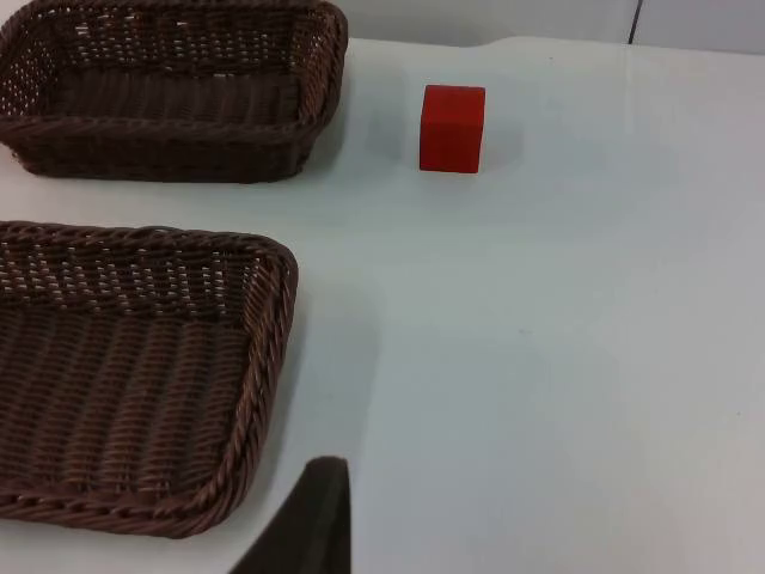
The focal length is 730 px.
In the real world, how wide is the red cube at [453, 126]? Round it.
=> approx. 0.05 meters
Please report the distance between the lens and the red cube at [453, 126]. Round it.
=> approx. 0.56 meters
